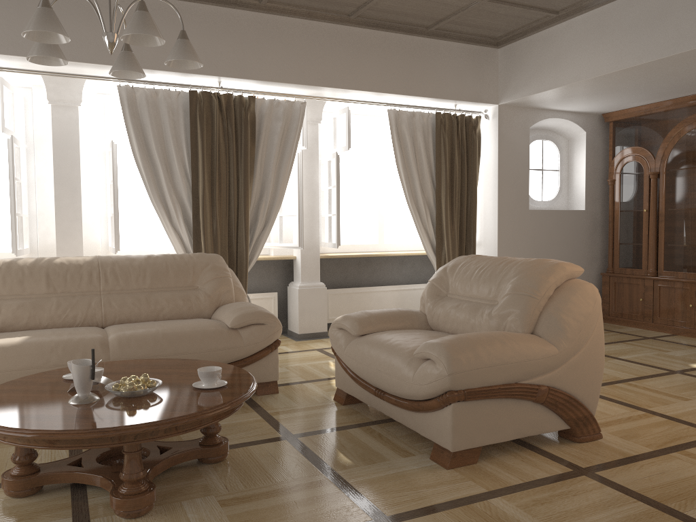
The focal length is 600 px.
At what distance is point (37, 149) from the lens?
16.8 ft

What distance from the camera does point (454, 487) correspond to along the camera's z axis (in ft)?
8.17

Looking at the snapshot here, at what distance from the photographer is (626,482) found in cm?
252

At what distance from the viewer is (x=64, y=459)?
8.60ft

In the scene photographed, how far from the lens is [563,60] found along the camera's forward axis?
529 cm

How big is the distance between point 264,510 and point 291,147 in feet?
11.8

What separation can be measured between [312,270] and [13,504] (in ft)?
12.2

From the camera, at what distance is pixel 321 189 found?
6321mm

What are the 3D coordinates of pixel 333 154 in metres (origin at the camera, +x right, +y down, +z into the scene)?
(-0.14, -1.02, 5.79)

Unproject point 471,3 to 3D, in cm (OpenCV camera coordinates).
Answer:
(101, -211, 493)

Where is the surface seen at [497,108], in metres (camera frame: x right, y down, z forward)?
(1.51, -1.54, 6.10)

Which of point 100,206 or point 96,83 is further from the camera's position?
point 100,206

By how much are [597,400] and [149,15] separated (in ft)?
8.88

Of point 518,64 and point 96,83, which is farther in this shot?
point 518,64

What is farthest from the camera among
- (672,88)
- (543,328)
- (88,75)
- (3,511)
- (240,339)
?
(672,88)

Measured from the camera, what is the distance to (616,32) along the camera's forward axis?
4785mm

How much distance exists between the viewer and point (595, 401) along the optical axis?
3.03m

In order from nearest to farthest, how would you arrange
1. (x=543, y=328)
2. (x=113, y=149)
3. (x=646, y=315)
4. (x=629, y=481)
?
(x=629, y=481) → (x=543, y=328) → (x=113, y=149) → (x=646, y=315)

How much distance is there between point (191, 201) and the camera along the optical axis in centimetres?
498

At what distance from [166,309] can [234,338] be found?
0.63 metres

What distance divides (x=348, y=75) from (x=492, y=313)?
3013 mm

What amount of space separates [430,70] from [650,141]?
7.95ft

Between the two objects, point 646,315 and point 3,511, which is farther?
point 646,315
